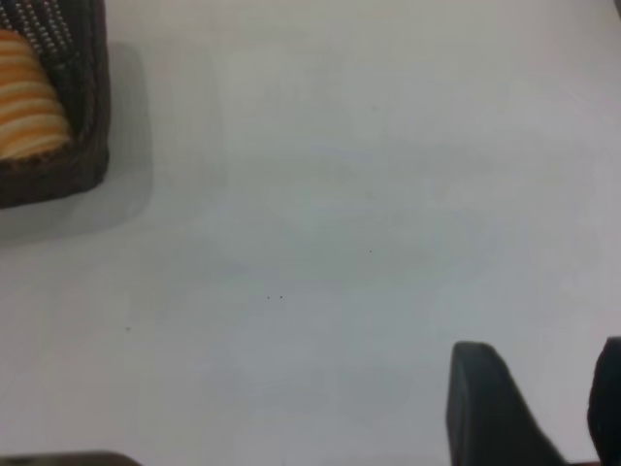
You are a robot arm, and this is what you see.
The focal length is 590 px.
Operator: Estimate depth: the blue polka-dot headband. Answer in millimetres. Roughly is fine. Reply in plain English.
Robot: I don't see the blue polka-dot headband anywhere in the frame.
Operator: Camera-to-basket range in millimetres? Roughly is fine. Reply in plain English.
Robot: From the lens, the basket is about 399 mm away.
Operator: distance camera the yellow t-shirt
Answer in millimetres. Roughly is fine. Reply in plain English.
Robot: This photo doesn't show any yellow t-shirt.
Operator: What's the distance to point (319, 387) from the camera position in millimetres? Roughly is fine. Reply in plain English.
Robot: Seen from the camera, point (319, 387) lies at a depth of 413 mm.
